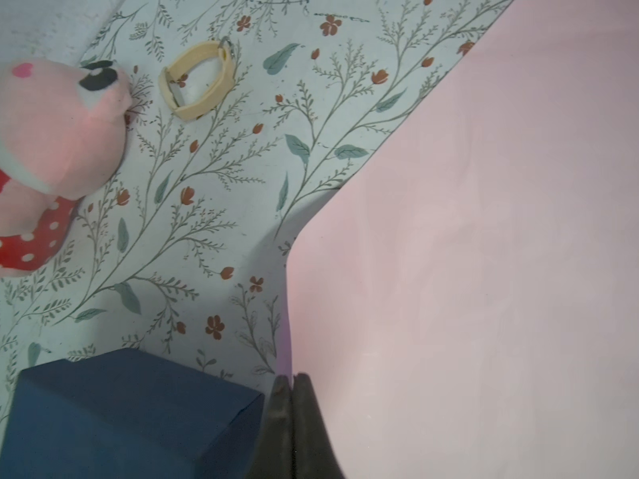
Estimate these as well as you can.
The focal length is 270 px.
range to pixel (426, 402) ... 15.8 centimeters.
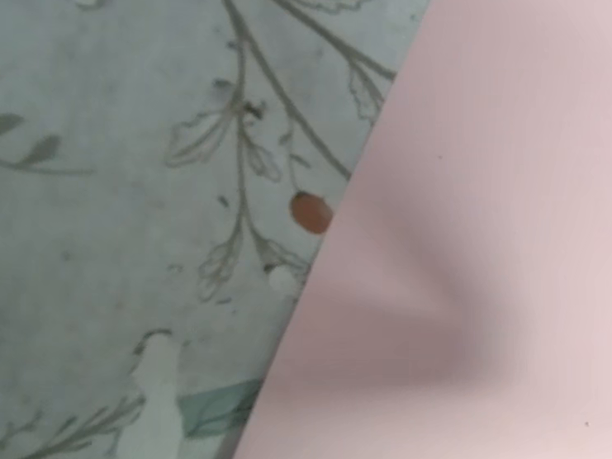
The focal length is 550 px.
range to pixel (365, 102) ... 9.1 centimeters.
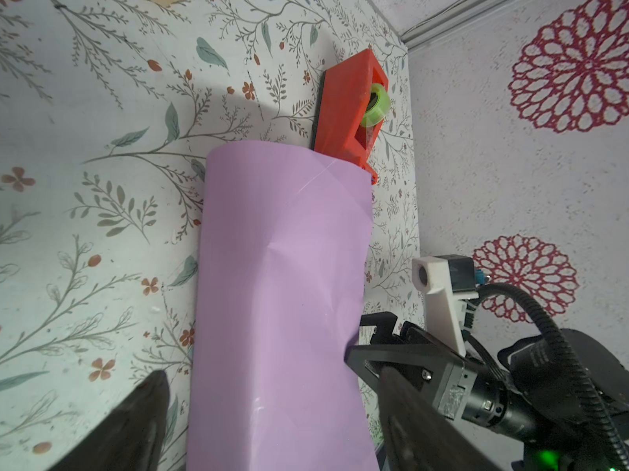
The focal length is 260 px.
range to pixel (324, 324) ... 21.3 centimeters.
